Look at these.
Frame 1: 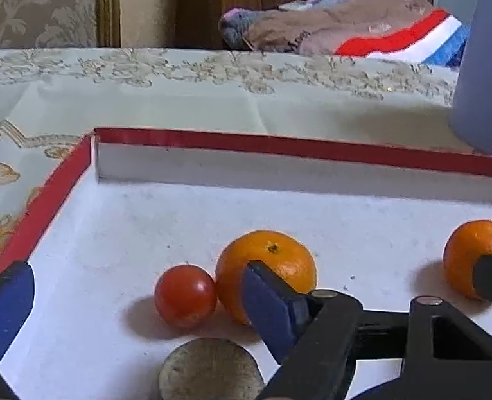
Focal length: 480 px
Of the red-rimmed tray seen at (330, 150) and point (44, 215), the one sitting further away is the red-rimmed tray seen at (330, 150).
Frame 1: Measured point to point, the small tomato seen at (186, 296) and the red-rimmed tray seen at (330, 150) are 149 mm apart.
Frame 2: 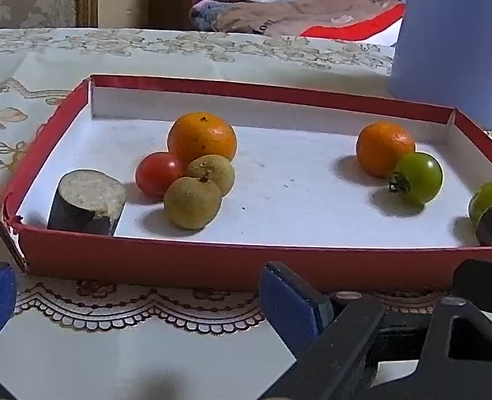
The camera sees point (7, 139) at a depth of 312 mm.
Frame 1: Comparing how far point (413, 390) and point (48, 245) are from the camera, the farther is point (48, 245).
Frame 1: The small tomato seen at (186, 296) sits 192 mm from the camera.
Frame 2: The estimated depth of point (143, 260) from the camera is 204 mm.
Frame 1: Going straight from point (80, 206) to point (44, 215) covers 42 mm.
